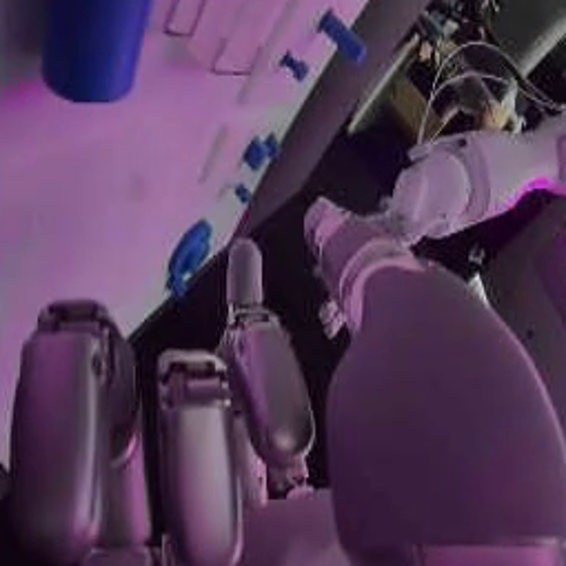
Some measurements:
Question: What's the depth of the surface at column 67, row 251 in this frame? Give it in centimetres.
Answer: Estimated at 14.3 centimetres.

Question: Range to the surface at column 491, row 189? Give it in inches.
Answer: It's about 14.2 inches away.

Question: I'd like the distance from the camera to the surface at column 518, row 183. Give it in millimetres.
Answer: About 370 millimetres.

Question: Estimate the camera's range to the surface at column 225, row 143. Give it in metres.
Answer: Roughly 0.244 metres.

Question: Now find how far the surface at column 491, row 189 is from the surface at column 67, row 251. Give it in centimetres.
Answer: About 48.1 centimetres apart.

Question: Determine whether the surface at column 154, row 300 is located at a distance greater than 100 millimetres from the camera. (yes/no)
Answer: Yes

